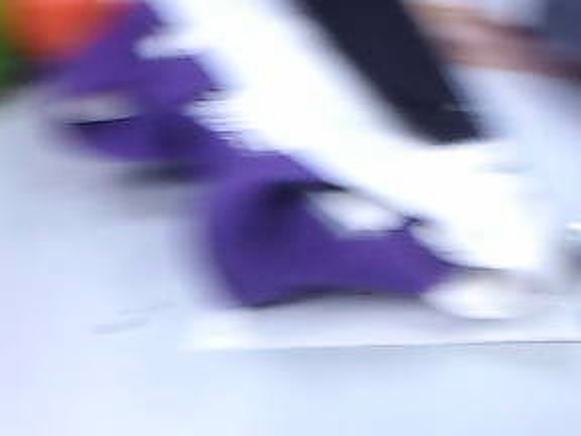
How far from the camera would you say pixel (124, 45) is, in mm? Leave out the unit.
432
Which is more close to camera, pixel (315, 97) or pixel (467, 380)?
pixel (467, 380)
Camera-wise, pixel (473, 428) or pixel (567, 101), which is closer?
pixel (473, 428)
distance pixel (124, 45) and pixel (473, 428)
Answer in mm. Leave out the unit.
241
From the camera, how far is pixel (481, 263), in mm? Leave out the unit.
307
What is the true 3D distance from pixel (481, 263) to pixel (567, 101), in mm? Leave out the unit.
102
